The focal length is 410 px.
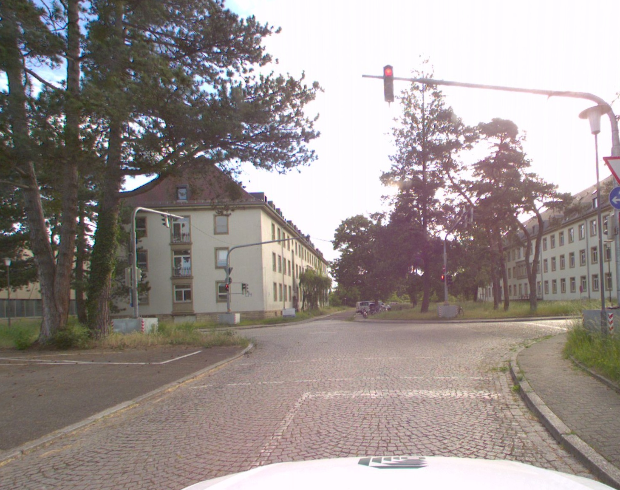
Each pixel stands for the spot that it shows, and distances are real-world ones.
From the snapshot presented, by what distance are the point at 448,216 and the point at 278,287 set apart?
2365 cm

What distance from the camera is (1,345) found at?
56.4 feet

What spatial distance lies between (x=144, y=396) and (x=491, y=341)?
11.3 metres

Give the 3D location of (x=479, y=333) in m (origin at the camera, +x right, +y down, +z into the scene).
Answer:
(7.65, 3.87, 17.32)

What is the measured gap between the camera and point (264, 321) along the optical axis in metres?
41.2

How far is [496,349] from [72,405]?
10403 mm

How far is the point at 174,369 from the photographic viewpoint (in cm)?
1112

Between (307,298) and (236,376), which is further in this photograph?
(307,298)

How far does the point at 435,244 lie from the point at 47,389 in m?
30.2

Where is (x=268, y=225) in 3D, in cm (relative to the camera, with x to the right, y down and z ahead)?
(-421, -201, 4826)

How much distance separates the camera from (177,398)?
299 inches

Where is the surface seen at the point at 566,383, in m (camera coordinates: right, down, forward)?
(4.29, 2.25, 6.06)

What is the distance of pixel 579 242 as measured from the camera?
169 feet

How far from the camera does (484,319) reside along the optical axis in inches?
1094

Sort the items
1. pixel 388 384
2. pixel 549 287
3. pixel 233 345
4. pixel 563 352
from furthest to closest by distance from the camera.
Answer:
pixel 549 287 → pixel 233 345 → pixel 563 352 → pixel 388 384

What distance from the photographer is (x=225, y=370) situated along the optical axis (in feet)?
34.8

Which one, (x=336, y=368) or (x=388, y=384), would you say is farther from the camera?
(x=336, y=368)

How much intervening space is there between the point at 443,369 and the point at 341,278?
42595 mm

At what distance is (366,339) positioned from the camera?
1669cm

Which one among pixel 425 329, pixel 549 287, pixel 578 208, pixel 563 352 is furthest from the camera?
pixel 549 287

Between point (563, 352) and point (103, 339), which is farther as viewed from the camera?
point (103, 339)

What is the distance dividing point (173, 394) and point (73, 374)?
3.81 m

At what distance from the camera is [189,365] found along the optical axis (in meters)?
11.6
